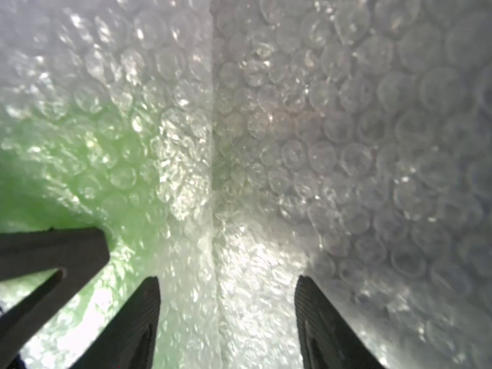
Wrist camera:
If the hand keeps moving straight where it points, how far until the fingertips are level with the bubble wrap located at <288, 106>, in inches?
~0.8 inches
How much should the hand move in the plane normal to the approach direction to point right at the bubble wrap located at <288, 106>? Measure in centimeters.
right 2.1 centimeters, up 6.2 centimeters
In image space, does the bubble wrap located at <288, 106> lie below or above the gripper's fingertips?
above
